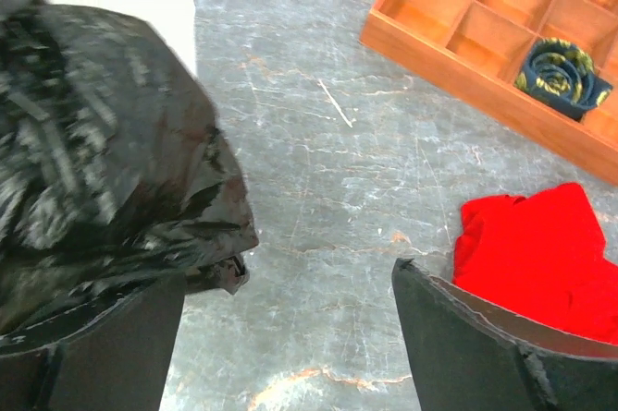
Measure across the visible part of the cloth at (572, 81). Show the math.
Physical size ≈ 8.9 cm
Edges: (526, 56), (605, 99)
Apparent size = √((605 − 526)² + (99 − 56)²) = 90 px
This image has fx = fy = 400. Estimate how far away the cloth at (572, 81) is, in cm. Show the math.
Distance from the camera = focal length × physical size ÷ apparent size = 400 × 8.9 ÷ 90 = 39.6 cm
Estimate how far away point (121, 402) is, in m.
0.095
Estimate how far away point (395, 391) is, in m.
0.371
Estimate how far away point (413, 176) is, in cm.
43.4
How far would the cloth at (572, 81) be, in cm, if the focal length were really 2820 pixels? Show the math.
Distance from the camera = focal length × physical size ÷ apparent size = 2820 × 8.9 ÷ 90 = 278.9 cm
